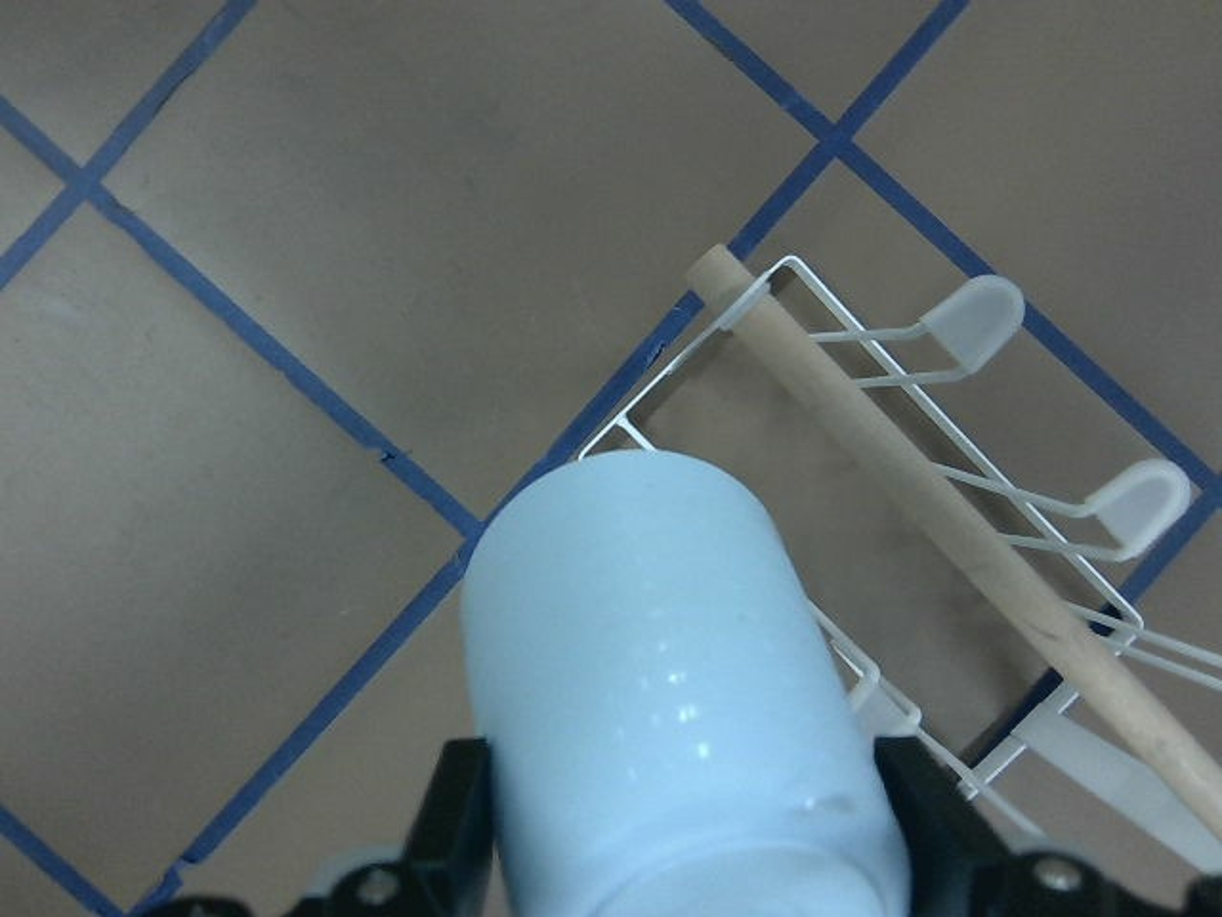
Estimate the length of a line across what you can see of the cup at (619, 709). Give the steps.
Real span: about 6.4 cm
Opposite edges: (483, 735), (836, 670)
Span in the image = sqrt((836 - 483)^2 + (735 - 670)^2) = 359 px
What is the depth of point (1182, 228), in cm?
39.5
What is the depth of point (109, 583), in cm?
39.7
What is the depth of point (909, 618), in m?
0.399
